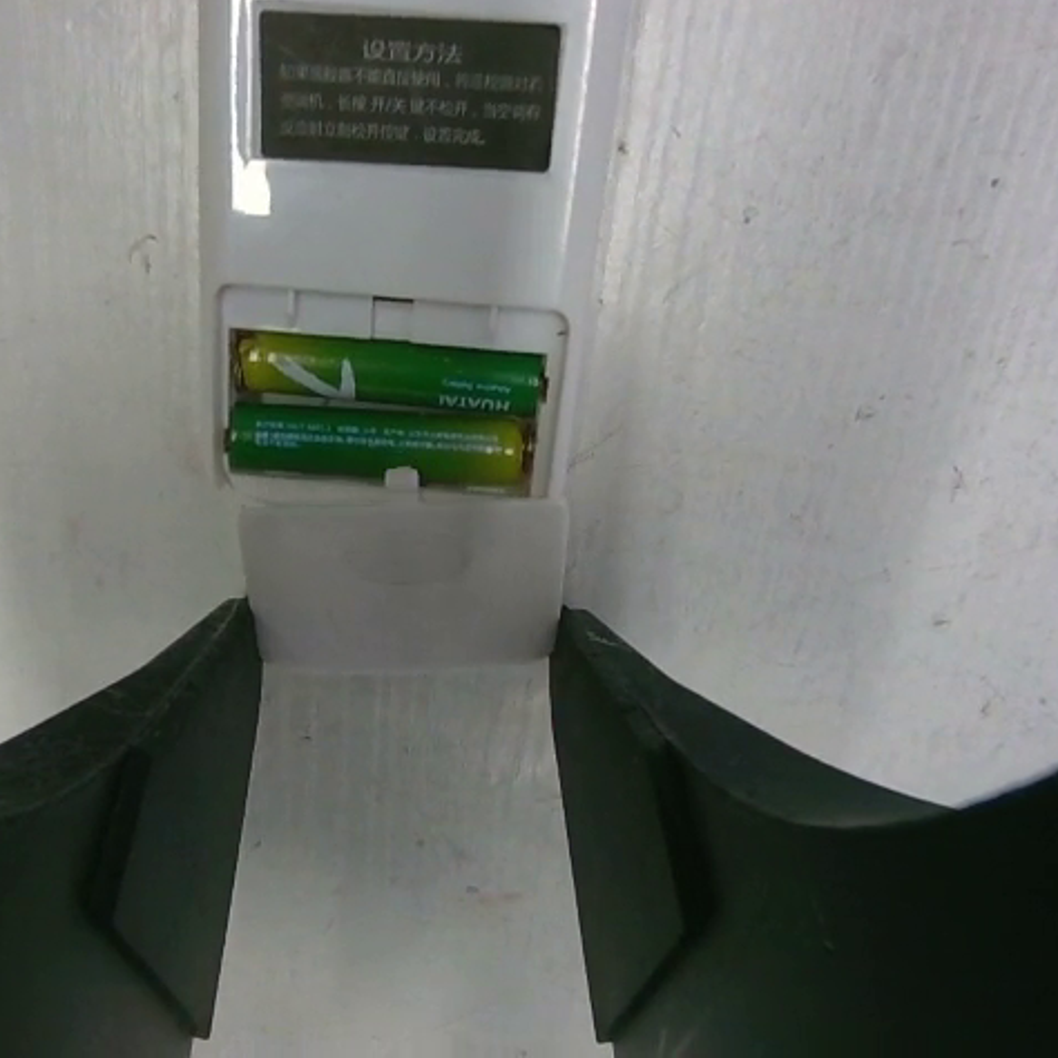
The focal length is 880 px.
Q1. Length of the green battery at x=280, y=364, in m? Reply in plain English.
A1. The real-world length of the green battery at x=280, y=364 comes to approximately 0.044 m.

